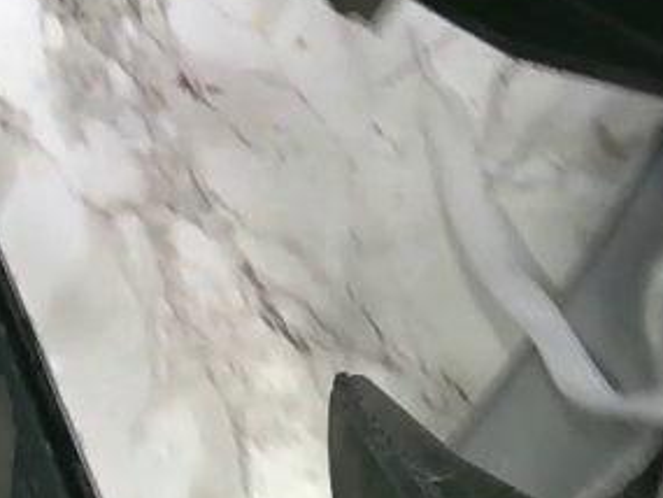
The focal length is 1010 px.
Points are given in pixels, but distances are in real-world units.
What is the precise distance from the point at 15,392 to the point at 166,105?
95 mm

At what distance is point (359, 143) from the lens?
27.6 centimetres

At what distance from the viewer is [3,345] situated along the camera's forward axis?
11.52 inches

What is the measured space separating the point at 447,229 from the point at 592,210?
0.035 meters

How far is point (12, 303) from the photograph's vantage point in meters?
0.295

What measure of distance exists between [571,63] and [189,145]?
159 mm

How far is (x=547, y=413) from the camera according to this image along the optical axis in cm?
21.4

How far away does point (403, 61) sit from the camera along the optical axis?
277mm

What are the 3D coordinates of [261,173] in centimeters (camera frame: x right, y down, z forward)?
(-2.0, -2.1, 28.2)

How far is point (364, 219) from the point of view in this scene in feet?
0.891

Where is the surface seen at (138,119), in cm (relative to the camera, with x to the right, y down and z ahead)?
(-5.8, -3.8, 29.4)

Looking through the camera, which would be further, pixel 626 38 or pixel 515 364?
pixel 515 364

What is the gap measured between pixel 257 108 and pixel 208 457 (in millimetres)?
98

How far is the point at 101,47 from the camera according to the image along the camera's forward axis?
30.2 cm

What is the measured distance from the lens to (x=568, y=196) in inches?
10.23

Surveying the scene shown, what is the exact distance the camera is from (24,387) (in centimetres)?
28.9

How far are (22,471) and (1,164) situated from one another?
0.094 metres

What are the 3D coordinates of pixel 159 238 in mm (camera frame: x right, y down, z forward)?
(-50, -3, 285)
